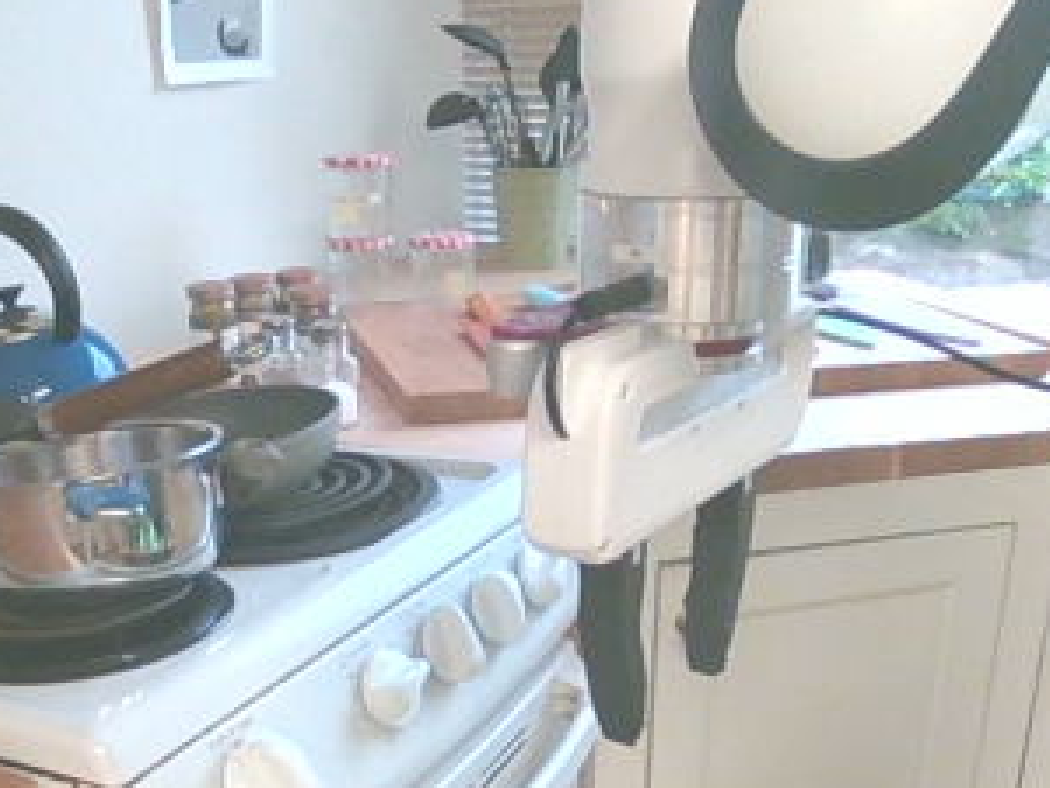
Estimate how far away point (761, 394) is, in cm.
59.3
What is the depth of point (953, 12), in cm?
36.4
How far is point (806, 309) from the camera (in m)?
0.594
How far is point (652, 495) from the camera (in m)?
0.527
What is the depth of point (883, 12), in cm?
36.9
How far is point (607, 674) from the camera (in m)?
0.575
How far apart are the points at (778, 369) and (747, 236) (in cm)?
11.1
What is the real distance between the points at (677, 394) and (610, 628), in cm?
9.8
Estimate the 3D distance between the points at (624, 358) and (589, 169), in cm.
8.7
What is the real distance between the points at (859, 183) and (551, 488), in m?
0.154
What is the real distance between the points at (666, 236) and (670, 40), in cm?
6.7
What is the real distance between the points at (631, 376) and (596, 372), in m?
0.015
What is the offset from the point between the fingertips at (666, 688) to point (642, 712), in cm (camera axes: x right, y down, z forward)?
-2.0, 0.7, -4.3
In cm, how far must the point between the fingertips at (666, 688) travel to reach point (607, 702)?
5.1
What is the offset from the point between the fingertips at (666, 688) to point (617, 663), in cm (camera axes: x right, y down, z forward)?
-3.1, -1.4, -5.2
